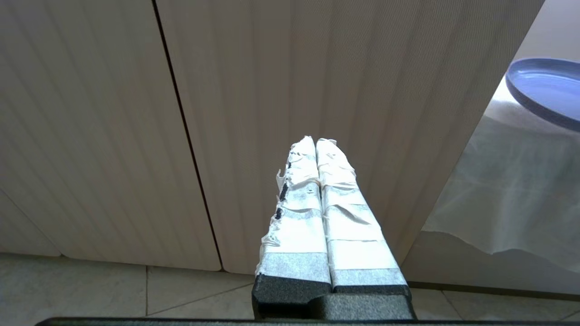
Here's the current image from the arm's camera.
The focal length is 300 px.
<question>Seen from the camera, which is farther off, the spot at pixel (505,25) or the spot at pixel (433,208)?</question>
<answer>spot at pixel (433,208)</answer>
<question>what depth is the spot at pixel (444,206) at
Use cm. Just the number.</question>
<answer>53.6</answer>
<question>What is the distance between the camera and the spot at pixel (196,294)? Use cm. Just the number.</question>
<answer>72.5</answer>
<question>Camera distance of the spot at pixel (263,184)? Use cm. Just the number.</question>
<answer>51.5</answer>
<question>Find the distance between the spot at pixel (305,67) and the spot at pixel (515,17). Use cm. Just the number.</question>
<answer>23.1</answer>
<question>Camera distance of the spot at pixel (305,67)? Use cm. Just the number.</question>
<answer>36.9</answer>
